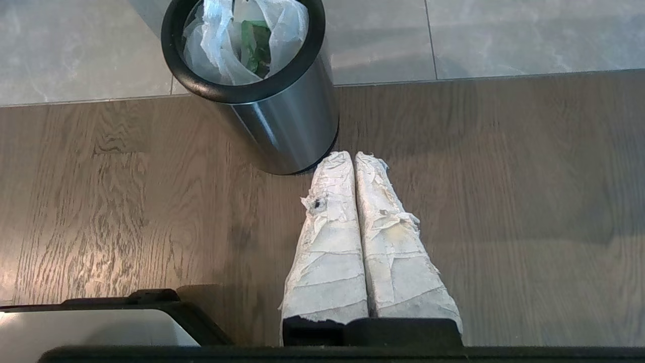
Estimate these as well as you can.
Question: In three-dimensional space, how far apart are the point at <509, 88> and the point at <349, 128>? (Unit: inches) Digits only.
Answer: 14.8

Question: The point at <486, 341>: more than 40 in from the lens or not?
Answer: no

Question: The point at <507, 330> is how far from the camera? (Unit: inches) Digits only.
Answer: 24.4

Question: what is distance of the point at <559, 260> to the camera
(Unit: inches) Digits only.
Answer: 25.5

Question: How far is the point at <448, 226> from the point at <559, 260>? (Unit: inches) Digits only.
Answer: 9.0

